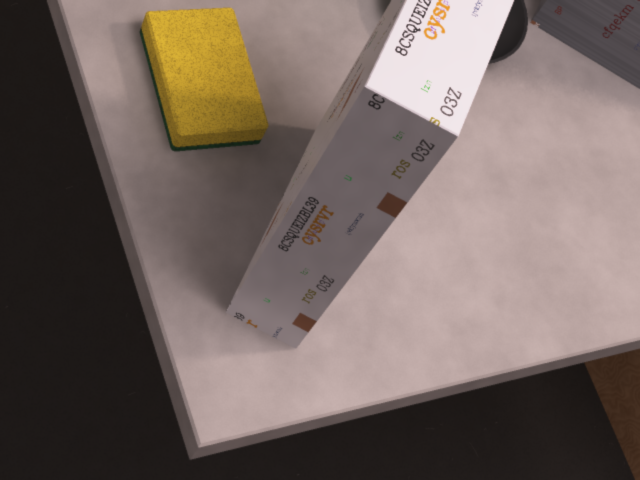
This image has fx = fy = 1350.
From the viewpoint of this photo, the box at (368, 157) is 76.9 cm away.
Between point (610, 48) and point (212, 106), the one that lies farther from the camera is point (610, 48).
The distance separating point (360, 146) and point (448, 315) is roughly 29.9 cm.
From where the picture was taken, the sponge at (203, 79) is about 102.7 cm away.
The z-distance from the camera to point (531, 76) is 117.0 cm.
